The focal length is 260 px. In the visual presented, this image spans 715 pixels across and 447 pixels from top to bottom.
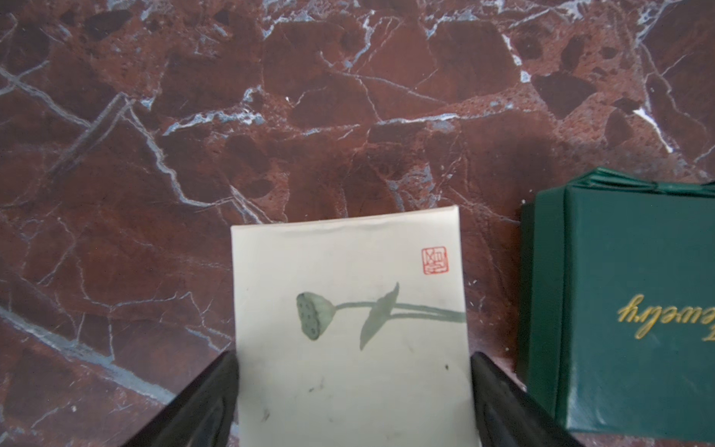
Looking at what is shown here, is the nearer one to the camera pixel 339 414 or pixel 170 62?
pixel 339 414

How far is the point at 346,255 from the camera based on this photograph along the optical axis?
0.093m

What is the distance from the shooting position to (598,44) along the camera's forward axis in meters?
0.137

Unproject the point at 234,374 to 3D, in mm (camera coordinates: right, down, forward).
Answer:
(-43, 49, 90)

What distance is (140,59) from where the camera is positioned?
0.467 feet

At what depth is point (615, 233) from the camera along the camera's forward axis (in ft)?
0.314

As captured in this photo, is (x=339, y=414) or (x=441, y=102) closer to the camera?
(x=339, y=414)

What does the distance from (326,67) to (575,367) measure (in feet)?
0.546

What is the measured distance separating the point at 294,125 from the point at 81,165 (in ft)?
0.392

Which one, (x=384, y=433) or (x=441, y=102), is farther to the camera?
(x=441, y=102)

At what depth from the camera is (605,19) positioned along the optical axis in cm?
13.7

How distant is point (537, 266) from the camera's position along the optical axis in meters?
0.110

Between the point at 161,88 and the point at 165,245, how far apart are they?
81 mm

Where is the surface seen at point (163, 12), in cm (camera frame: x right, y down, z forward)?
(-11.0, -11.2, 14.4)

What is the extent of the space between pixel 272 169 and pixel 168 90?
73 millimetres

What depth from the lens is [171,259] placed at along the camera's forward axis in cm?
13.5

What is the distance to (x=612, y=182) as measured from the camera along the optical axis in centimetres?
10.0

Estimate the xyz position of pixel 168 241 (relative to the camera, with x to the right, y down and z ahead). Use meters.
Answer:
(-0.101, 0.009, 0.136)

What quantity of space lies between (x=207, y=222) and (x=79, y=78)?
108mm

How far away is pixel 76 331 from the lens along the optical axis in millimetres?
134

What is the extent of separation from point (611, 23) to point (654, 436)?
0.589 feet
